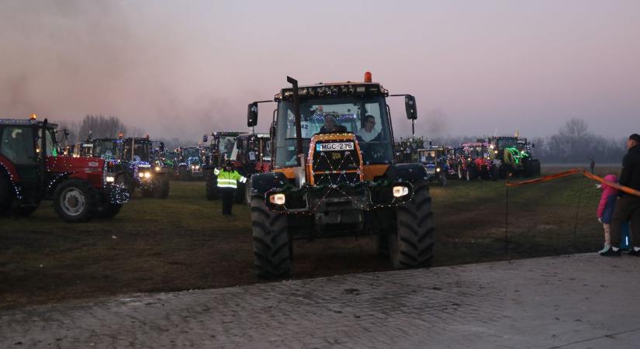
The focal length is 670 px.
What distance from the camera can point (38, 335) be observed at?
6.00m

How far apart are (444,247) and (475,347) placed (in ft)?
23.2

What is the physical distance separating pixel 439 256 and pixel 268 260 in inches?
140

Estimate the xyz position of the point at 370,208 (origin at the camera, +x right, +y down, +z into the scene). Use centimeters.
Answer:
(67, 45, 889)

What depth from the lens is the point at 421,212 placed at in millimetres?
9070

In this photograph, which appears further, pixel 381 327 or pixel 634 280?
pixel 634 280

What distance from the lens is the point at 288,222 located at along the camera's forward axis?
30.1 feet

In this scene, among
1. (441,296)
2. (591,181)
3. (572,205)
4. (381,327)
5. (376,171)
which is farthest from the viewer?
(591,181)

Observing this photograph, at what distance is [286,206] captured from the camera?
29.2 ft

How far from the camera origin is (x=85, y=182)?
17.2m

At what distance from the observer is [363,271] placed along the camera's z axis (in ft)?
32.8

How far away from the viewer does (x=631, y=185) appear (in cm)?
978

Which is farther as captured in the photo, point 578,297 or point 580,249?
point 580,249

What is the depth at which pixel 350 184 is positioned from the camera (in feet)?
29.3

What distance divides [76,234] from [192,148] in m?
40.0

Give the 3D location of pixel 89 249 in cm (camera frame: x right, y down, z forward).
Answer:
(-436, 142, 1259)

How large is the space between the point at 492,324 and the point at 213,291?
332 centimetres

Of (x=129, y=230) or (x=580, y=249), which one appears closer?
(x=580, y=249)

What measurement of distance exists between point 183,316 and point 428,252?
384 cm

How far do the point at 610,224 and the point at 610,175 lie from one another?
86 centimetres

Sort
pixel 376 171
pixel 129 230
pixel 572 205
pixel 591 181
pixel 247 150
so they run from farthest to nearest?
pixel 591 181 > pixel 247 150 > pixel 572 205 > pixel 129 230 > pixel 376 171

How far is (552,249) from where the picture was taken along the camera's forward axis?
11.8m

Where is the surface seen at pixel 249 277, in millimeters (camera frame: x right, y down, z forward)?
(-1013, 1476, 9555)
